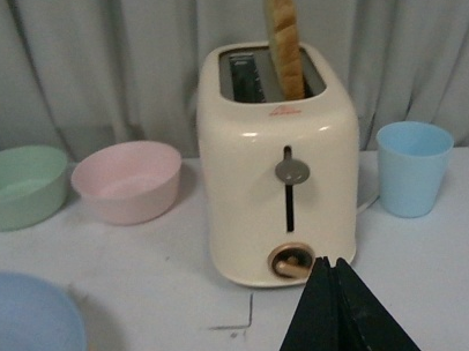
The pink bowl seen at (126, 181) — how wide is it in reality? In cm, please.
11.2
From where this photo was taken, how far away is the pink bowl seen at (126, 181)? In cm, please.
55.0
